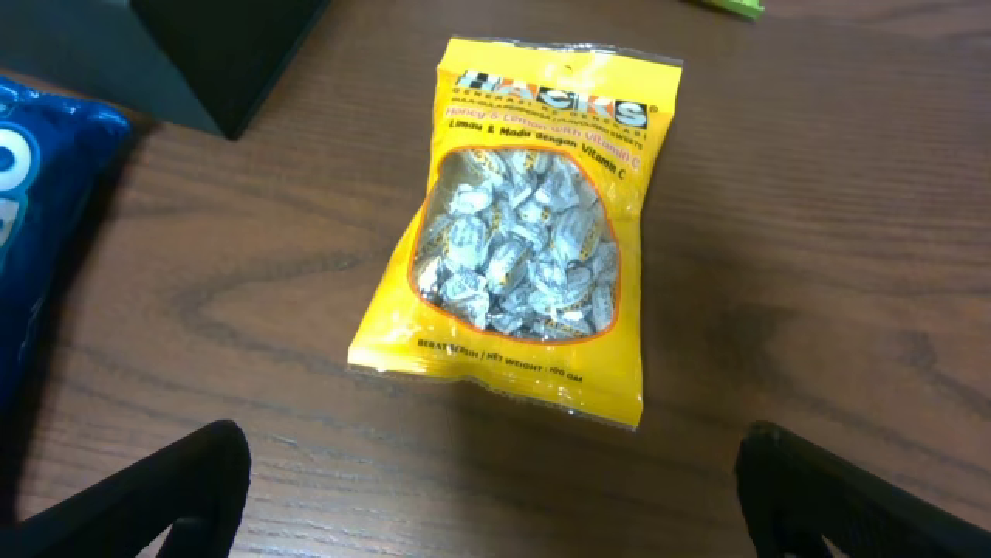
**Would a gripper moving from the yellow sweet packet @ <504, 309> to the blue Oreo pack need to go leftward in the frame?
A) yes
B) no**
A

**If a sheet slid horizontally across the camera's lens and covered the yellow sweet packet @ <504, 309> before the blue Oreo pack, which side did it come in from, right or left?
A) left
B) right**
B

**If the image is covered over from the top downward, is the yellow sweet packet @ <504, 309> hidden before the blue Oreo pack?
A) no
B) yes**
A

